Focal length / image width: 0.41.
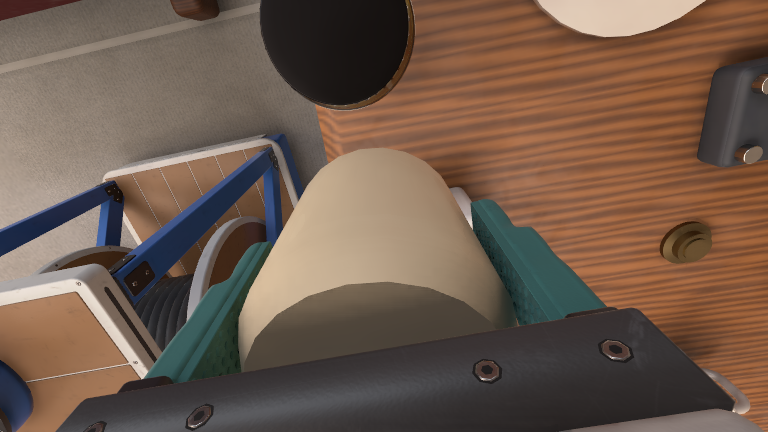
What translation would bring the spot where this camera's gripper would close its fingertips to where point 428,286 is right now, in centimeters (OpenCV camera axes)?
(1.6, 0.6, -7.2)

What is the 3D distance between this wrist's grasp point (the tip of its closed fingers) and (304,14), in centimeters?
11.9

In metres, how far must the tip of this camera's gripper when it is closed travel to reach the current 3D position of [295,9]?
0.12

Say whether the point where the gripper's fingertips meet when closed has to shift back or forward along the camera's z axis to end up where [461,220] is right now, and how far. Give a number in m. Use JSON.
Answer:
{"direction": "back", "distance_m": 0.031}

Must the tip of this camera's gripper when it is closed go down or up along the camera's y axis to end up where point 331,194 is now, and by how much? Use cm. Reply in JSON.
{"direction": "up", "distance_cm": 1.9}

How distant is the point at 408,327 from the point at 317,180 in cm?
9.0

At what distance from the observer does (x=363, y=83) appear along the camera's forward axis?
0.599 ft

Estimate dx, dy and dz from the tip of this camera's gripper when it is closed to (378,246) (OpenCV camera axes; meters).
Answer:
(0.004, -0.003, -0.067)

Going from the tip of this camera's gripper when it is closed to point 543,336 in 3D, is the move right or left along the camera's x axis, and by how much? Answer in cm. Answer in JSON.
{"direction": "right", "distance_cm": 3.3}

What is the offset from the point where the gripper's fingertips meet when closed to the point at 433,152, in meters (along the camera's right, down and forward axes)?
(0.054, -0.073, 0.175)

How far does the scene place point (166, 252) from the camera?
469mm

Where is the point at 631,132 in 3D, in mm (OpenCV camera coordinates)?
(240, -81, 324)

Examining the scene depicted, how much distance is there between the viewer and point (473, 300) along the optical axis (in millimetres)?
84

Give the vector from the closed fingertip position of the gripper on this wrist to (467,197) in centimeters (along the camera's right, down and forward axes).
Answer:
(8.4, -2.9, 16.4)

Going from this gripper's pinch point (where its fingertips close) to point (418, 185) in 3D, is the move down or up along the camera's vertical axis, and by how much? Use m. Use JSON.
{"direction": "up", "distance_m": 0.023}

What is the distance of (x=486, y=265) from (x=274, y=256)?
0.06m

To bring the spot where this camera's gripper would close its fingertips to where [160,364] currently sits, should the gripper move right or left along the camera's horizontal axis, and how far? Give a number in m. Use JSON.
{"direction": "left", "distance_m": 0.056}

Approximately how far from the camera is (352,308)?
0.08 metres

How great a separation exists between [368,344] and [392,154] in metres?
0.10

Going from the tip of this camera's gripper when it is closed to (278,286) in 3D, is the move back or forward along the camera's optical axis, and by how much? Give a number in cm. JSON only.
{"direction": "back", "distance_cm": 6.5}
